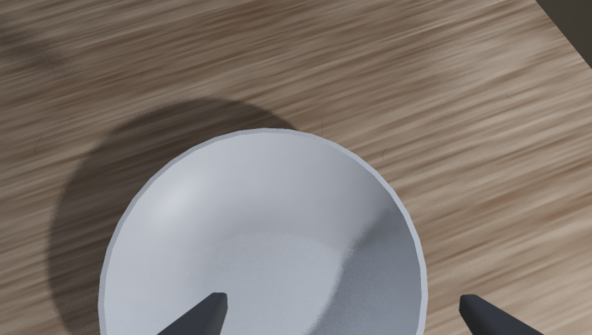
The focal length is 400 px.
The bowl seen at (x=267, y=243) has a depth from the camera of 23.6 centimeters.
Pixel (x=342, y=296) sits 22.3 centimeters from the camera.
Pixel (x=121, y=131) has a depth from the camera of 27.2 centimeters.
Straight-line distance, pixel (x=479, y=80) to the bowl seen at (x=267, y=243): 18.5 centimeters.
